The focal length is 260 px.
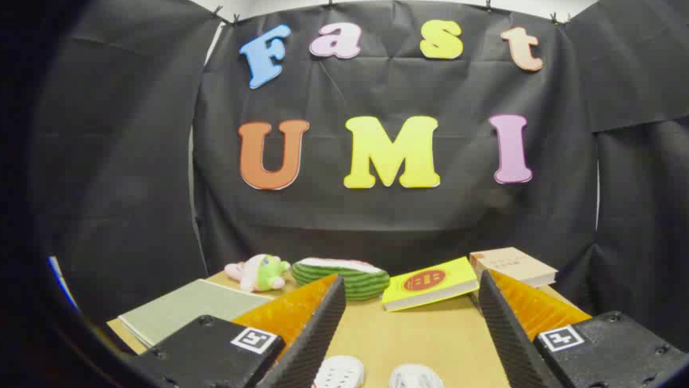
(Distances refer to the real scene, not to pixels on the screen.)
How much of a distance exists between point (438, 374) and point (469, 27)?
142.6 cm

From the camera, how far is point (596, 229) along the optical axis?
735mm

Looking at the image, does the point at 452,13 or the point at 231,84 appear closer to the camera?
the point at 452,13

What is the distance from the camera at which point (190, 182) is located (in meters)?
1.138

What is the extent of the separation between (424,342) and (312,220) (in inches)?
27.24

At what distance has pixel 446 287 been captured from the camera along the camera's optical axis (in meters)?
0.576

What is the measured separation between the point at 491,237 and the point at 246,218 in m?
1.027

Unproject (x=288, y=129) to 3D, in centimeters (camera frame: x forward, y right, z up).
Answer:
(106.7, -25.0, 30.5)

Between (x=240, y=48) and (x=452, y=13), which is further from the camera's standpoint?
(x=240, y=48)

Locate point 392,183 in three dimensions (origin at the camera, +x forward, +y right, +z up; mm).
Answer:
(970, 182, 44)

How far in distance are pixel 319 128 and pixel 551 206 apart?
3.380ft

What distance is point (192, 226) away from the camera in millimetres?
1131

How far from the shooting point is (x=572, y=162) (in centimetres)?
76.0

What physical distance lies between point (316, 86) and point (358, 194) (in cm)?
55.9

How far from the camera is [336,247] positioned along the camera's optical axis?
1.019 meters

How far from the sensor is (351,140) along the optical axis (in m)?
1.004

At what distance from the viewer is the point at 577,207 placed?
2.486 ft

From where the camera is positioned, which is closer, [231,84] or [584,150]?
[584,150]

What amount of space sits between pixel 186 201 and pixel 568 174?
1728 mm

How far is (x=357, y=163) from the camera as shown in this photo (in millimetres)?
1000

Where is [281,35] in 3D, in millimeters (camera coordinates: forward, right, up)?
(1082, -391, 906)
